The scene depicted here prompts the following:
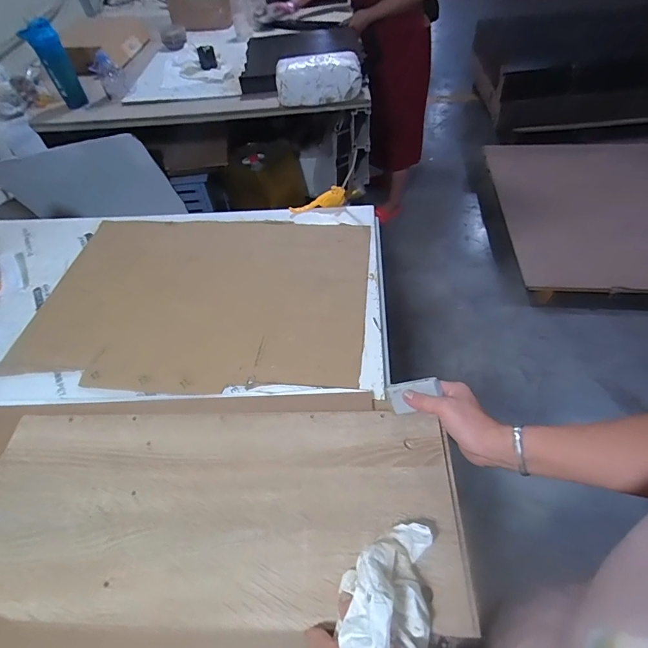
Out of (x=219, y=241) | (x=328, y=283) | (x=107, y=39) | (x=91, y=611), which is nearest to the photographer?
(x=91, y=611)

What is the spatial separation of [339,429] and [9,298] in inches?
29.23

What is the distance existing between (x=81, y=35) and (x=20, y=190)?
70.0 cm

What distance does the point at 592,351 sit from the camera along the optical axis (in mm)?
1634

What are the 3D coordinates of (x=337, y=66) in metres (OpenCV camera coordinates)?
(0.041, -0.761, 1.132)

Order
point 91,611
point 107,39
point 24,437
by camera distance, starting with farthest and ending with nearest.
point 107,39
point 24,437
point 91,611

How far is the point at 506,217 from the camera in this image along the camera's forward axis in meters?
2.22

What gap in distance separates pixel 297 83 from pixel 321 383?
0.96m

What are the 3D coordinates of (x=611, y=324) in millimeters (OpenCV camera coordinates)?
(1277, 4, 1700)

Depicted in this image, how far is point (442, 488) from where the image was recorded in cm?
46.3

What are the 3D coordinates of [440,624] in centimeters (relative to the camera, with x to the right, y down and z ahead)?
(11.7, 30.3, 38.6)

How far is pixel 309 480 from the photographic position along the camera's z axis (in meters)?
0.48

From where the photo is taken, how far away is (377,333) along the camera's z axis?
65.8 centimetres

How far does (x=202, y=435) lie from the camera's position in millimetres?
526

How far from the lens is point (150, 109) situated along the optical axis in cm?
133.0

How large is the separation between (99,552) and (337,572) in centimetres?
27.7

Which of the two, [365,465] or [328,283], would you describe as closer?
[365,465]

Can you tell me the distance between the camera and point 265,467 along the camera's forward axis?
19.26 inches

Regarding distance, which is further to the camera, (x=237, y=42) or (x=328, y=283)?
(x=237, y=42)

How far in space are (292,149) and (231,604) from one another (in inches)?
68.41

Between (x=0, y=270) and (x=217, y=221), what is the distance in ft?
1.56

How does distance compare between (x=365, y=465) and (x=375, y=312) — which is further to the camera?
(x=375, y=312)

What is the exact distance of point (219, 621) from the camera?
15.92 inches
